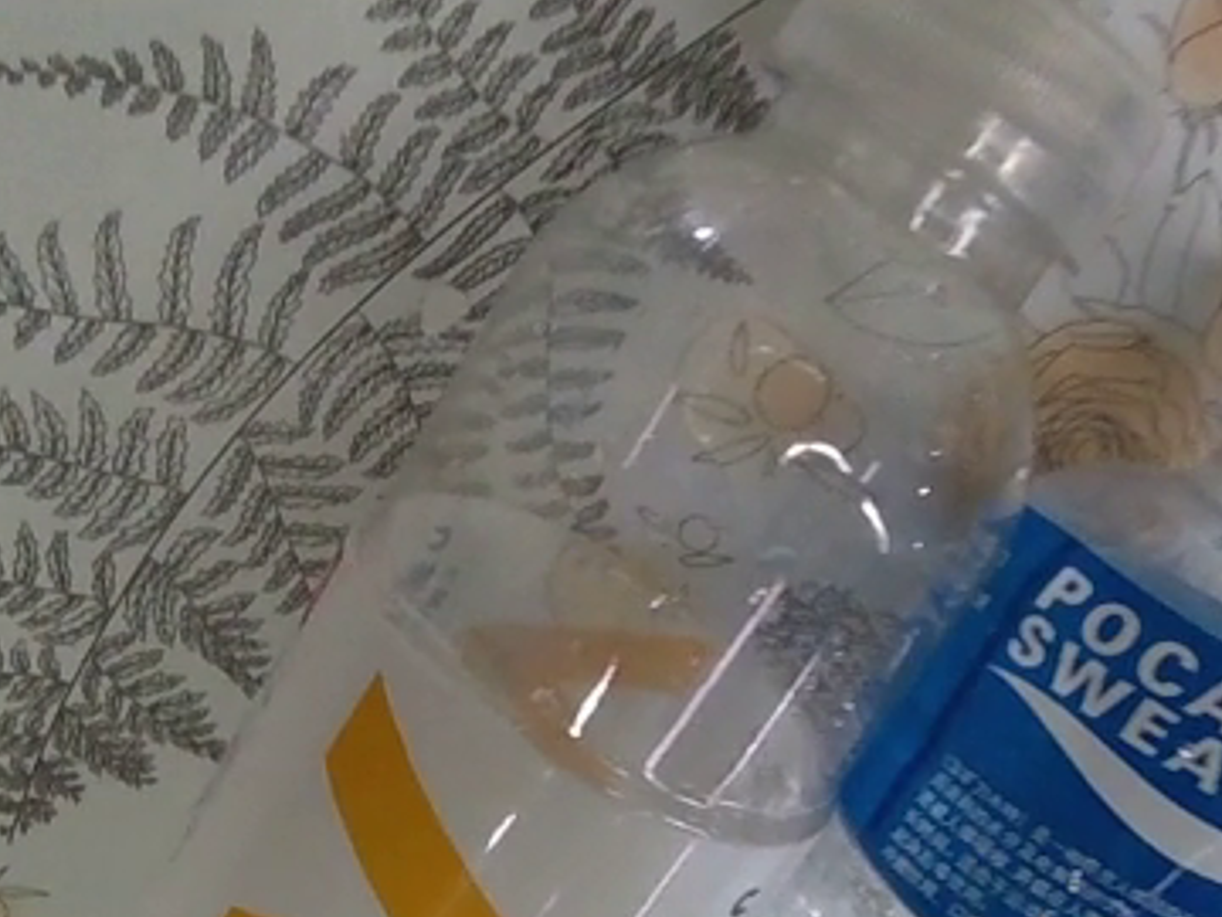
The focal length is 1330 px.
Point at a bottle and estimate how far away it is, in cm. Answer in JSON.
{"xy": [554, 728], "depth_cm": 13.0}
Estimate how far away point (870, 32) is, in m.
0.129
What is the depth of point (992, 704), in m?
0.152
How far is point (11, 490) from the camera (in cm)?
18.1
